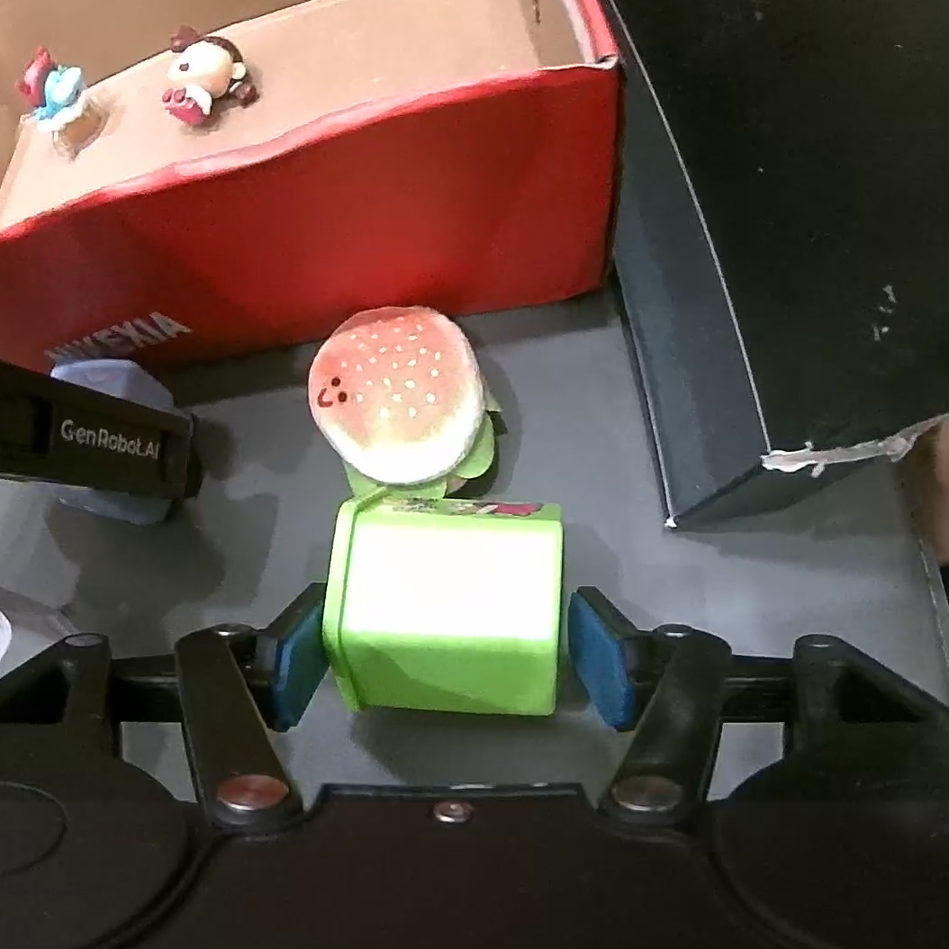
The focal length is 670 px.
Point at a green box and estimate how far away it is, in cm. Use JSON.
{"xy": [447, 610], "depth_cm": 11.9}
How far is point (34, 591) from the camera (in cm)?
21.1
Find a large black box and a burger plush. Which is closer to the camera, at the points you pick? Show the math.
Large black box: pixel (837, 158), depth ≈ 12.4 cm
Burger plush: pixel (396, 405), depth ≈ 17.3 cm
Compare the depths: 12.4 < 17.3
Closer to the camera: large black box
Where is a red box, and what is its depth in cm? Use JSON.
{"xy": [252, 266], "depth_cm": 17.3}
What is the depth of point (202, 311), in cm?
19.3
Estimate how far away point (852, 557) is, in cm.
17.6
